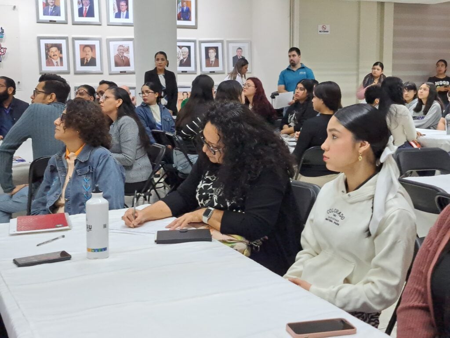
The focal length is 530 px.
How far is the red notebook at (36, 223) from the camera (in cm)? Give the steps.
Edge pixels: (9, 226), (70, 220)
True size ≈ 26.6 cm
Size in the image = √((70 − 9)² + (226 − 220)²) = 61 px
Distance = focal length × true size ÷ size in the image = 530 × 26.6 ÷ 61 = 231.1 cm
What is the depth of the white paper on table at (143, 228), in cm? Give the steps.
Edge pixels: (109, 225), (169, 223)
True size ≈ 26.9 cm
Size in the image = √((169 − 109)² + (225 − 223)²) = 60 px
Distance = focal length × true size ÷ size in the image = 530 × 26.9 ÷ 60 = 237.6 cm
